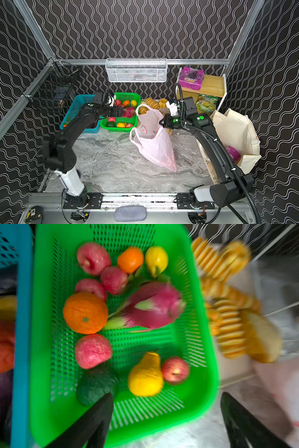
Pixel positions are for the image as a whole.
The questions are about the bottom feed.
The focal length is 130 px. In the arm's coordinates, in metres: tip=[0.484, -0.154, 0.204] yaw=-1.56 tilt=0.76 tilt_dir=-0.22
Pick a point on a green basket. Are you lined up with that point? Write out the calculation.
Green basket: pixel (42, 340)
Where the gripper would land, going straight down: (150, 382)
Error right in the image ≈ -0.148 m
Error up in the image ≈ 0.057 m
Image right, in the arm's axes = (cos(yaw), sin(yaw)) = (cos(-1.56), sin(-1.56)) = (0.011, -1.000)
Image up, in the arm's axes = (-sin(yaw), cos(yaw)) = (1.000, 0.011)
Move = error right × image right + error up × image up = -0.148 × (0.011, -1.000) + 0.057 × (1.000, 0.011) = (0.055, 0.149) m
Goal = tip + move = (0.484, -0.154) + (0.055, 0.149) = (0.539, -0.005) m
Distance to move = √(0.055² + 0.149²) = 0.159 m
Lined up (within 0.02 m)? 0.159 ≥ 0.02, so no
